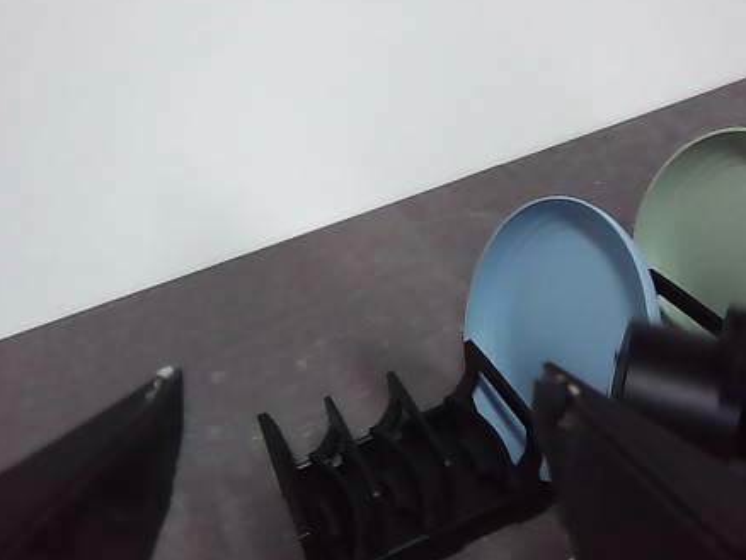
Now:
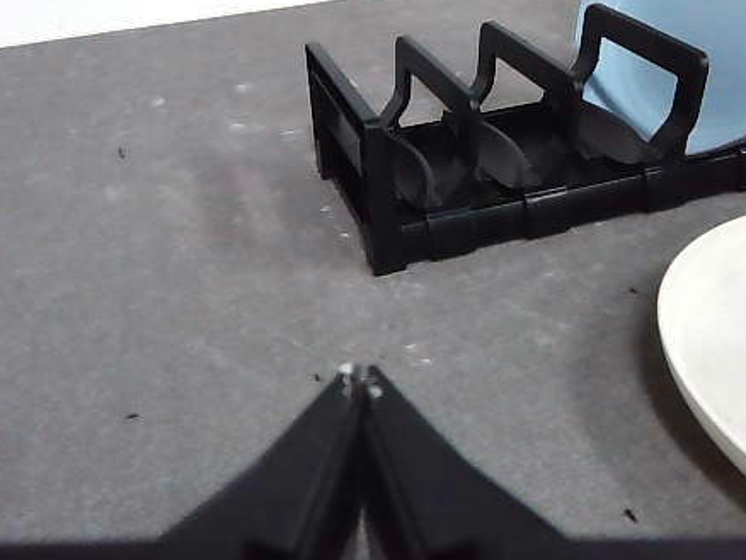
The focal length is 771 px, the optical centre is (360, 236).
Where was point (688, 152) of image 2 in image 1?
[542, 478]
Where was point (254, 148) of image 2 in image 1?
[230, 461]
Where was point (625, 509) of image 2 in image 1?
out of view
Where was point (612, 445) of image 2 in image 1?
out of view
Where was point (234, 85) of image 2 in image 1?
[210, 375]
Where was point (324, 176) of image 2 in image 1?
[284, 496]
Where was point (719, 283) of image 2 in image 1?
out of view
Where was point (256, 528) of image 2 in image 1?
on the gripper
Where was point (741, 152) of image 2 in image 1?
hidden
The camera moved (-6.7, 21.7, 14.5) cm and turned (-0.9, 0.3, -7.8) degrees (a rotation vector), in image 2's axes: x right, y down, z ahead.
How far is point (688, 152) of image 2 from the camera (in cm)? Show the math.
Same point in image 1: (542, 478)
Lens distortion: small
With the camera's turn undone = (542, 478) rotated by (0.9, -0.3, 7.8) degrees = (503, 487)
Disparity in y = 487 - 152 = 335 px
Pixels from centre = 487 - 236 = 251 px
Depth = (focal length * move down - pixels from centre * move ahead) / disparity = (771 * 21.7 - 251 * 14.5) / 335 = (16730.7 - 3639.5) / 335 = 13091.2 / 335 = 39.1 cm
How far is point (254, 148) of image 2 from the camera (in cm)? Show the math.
Same point in image 1: (230, 461)
Lens distortion: small
With the camera's turn undone = (230, 461) rotated by (0.9, -0.3, 7.8) degrees = (198, 428)
Disparity in y = 428 - 148 = 280 px
Pixels from centre = 428 - 236 = 192 px
Depth = (focal length * move down - pixels from centre * move ahead) / disparity = (771 * 21.7 - 192 * 14.5) / 280 = (16730.7 - 2784) / 280 = 13946.7 / 280 = 49.8 cm
